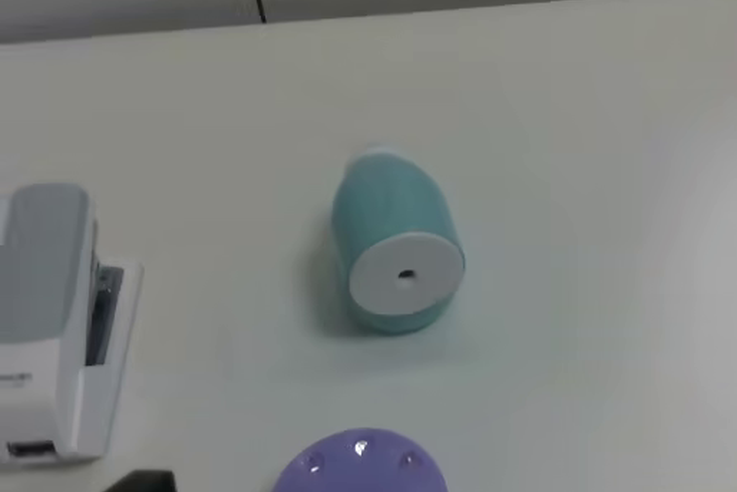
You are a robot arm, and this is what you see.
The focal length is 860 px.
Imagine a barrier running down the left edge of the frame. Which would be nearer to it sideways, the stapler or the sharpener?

The stapler.

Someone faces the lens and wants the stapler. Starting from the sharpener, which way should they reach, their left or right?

Right.

